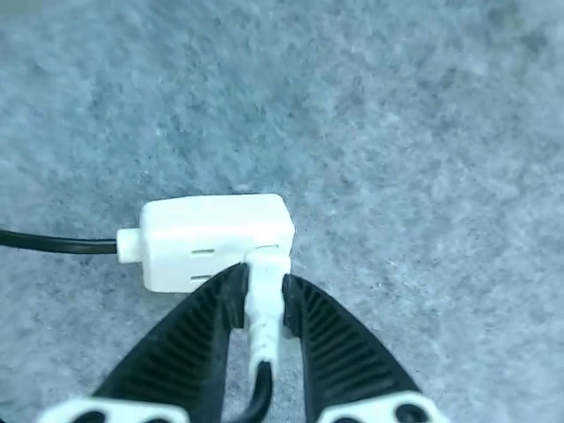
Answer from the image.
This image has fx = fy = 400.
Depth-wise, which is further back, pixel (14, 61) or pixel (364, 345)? Pixel (14, 61) is more distant.
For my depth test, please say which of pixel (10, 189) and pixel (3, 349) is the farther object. Pixel (3, 349), by depth.
